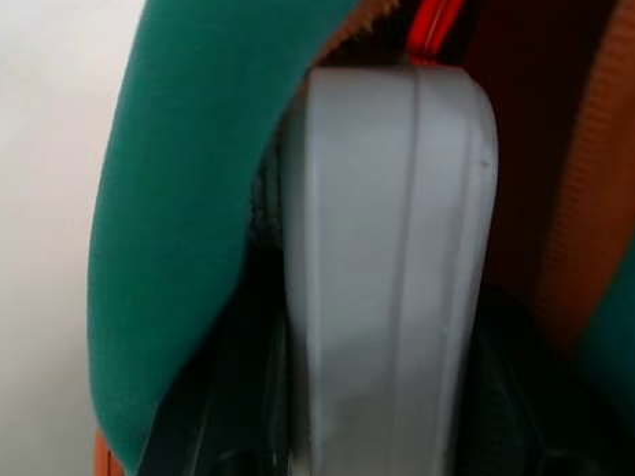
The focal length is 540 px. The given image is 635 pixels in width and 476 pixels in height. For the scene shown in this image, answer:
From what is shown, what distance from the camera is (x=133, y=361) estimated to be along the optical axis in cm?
6.7

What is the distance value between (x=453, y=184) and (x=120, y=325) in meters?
0.043

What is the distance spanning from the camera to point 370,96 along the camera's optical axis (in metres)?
0.063

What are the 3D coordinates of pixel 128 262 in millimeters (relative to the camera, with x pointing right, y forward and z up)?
(-22, 64, -3)

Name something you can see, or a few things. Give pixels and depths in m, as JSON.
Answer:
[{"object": "white box", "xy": [390, 335], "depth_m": 0.068}]

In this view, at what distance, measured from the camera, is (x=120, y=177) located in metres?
0.061

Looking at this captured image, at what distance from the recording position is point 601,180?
0.065m

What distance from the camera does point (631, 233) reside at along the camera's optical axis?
0.213 feet

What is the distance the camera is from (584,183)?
0.066 meters

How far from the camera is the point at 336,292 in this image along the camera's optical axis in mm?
67

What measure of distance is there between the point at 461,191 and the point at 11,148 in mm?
310

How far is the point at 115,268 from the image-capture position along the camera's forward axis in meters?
0.064

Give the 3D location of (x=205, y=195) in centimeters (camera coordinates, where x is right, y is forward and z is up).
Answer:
(-1.3, 6.2, 0.5)

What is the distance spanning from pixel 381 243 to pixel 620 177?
29 millimetres

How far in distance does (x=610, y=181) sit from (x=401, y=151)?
2.6 centimetres
